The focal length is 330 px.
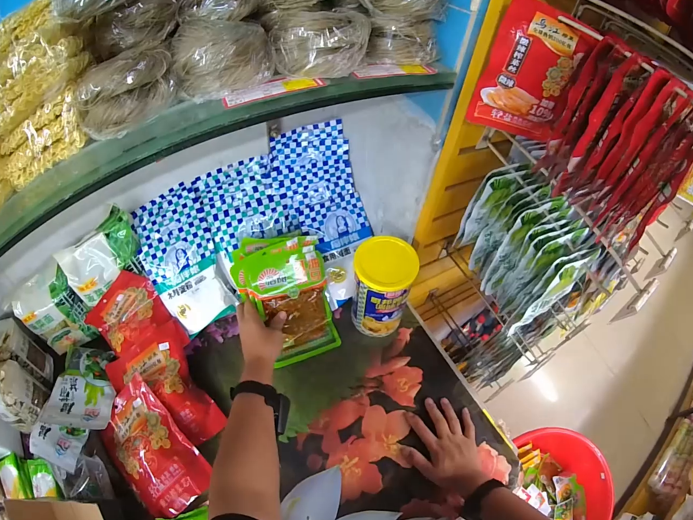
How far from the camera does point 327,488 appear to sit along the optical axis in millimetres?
463

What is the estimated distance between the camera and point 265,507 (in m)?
0.295

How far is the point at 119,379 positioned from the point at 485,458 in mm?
716

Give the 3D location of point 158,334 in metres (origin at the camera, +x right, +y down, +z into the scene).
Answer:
(-0.375, 0.140, 0.563)

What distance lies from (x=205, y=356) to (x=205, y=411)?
12.8 cm

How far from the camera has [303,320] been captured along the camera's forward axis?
63.1cm

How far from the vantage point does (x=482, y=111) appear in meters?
0.321

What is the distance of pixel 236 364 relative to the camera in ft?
2.019

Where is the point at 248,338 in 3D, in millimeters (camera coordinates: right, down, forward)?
(-165, 127, 523)

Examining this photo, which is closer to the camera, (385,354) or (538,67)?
(538,67)

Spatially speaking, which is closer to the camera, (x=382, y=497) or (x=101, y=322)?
(x=382, y=497)

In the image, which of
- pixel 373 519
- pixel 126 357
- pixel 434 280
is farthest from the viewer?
pixel 434 280

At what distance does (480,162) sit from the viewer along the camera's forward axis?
44.9cm

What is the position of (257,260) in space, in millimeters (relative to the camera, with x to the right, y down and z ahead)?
(-157, 0, 573)

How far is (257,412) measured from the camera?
0.412m

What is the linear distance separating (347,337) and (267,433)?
27.8cm

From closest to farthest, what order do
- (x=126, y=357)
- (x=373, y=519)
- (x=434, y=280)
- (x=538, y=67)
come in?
1. (x=538, y=67)
2. (x=373, y=519)
3. (x=126, y=357)
4. (x=434, y=280)

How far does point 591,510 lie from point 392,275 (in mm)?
1000

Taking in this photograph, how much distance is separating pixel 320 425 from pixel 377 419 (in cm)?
10.2

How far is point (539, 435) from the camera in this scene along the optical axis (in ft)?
2.464

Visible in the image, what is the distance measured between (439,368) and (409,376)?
2.51 inches

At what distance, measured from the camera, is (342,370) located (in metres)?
0.593

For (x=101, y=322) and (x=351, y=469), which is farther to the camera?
(x=101, y=322)
